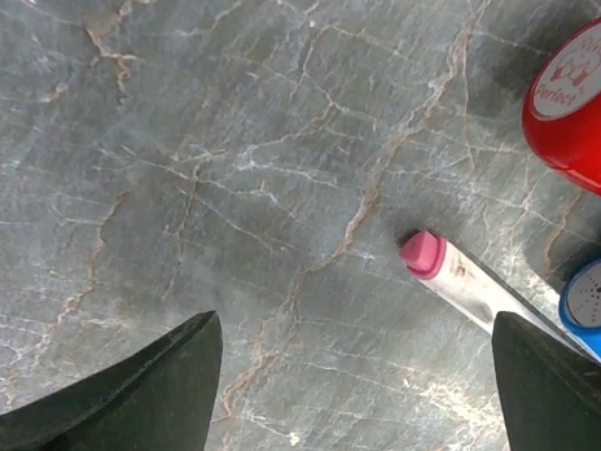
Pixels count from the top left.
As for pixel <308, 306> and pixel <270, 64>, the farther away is pixel <308, 306>.
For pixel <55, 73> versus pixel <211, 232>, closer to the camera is pixel <55, 73>.
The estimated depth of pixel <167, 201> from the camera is 14.2 cm.
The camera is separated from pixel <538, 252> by 15.1 cm.
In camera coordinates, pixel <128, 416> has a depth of 9.2 cm.
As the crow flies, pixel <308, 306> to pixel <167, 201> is 4.9 cm.
